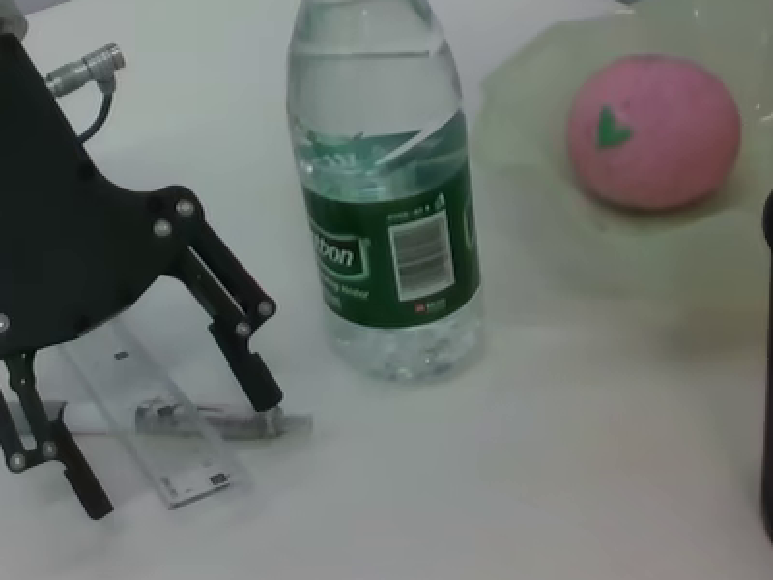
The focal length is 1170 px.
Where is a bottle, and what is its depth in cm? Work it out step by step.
Location: (375, 118)
Endpoints: (292, 144), (464, 117)
Apparent size = √((464 - 292)² + (144 - 117)²) = 174 px
Actual size ≈ 5.8 cm
Depth = focal length · actual size / apparent size = 1170 · 5.8 / 174 = 39.0 cm
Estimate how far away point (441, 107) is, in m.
0.381
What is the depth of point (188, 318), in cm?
49.8
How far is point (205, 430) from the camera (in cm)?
43.1
